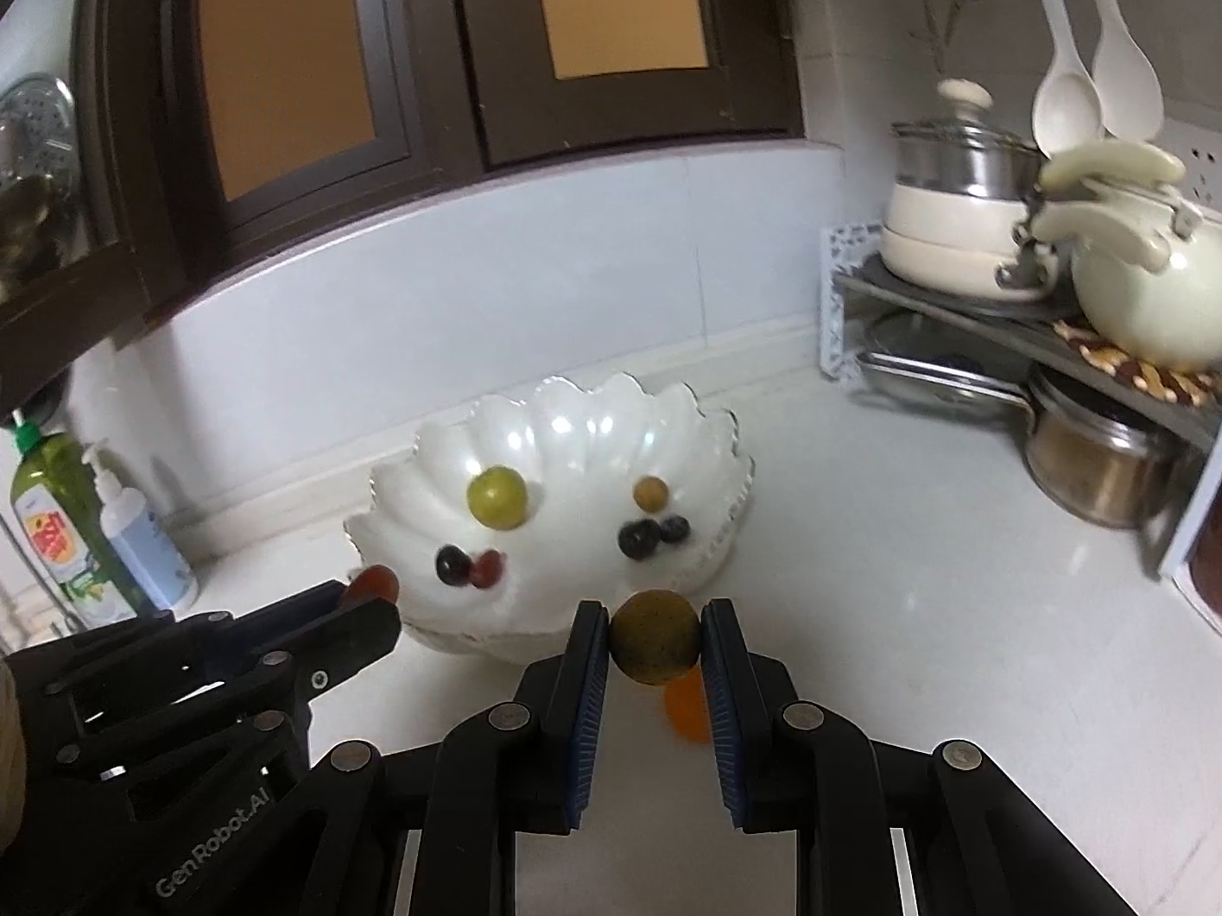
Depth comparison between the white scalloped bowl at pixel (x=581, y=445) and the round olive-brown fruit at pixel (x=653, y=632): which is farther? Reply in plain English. In terms of distance to the camera, between the white scalloped bowl at pixel (x=581, y=445) and the round olive-brown fruit at pixel (x=653, y=632) the larger belongs to the white scalloped bowl.
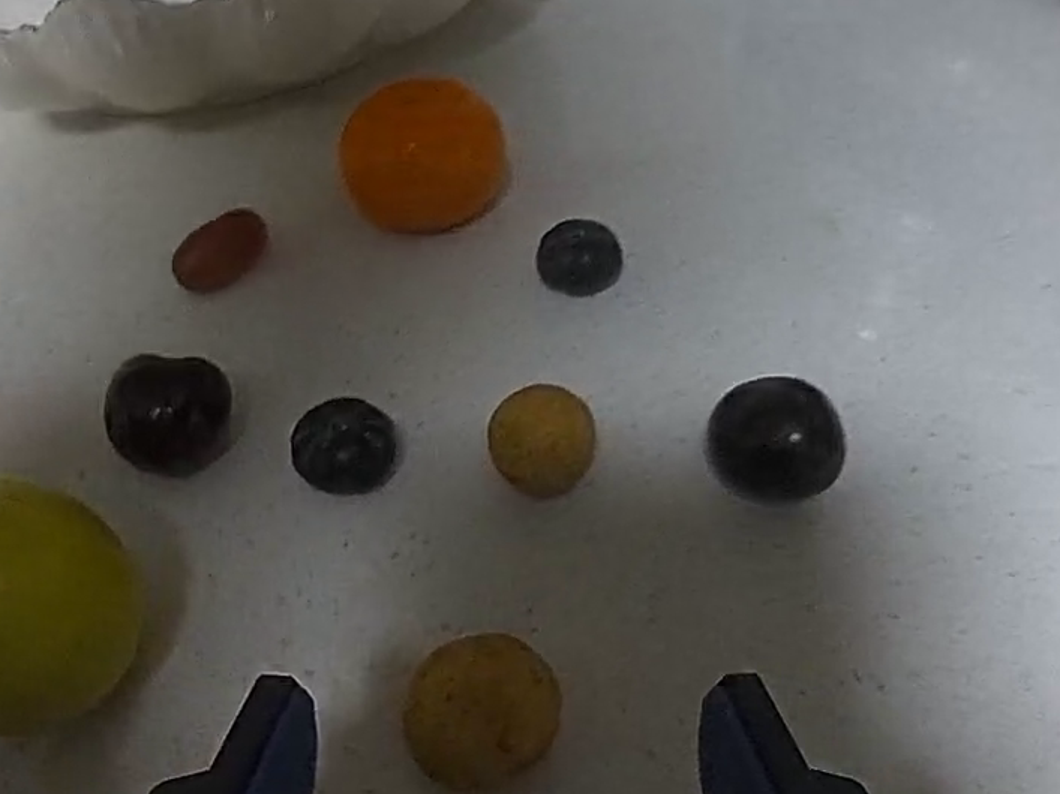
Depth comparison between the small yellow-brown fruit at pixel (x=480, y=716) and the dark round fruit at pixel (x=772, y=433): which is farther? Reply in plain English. In terms of distance to the camera, between the small yellow-brown fruit at pixel (x=480, y=716) and the dark round fruit at pixel (x=772, y=433) the larger belongs to the dark round fruit.
